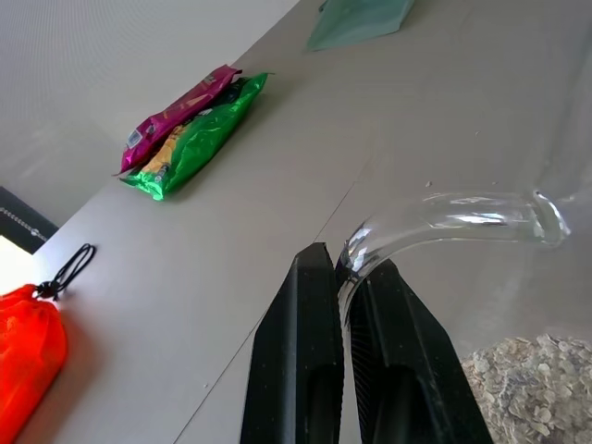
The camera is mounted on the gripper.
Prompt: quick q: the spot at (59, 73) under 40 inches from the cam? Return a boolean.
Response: true

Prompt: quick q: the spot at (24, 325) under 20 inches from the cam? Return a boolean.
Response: true

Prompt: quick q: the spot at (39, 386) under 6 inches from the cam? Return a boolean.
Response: false

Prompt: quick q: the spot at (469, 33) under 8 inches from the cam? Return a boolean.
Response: false

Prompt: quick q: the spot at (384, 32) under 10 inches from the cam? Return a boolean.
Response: false

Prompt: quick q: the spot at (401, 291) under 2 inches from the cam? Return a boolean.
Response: false

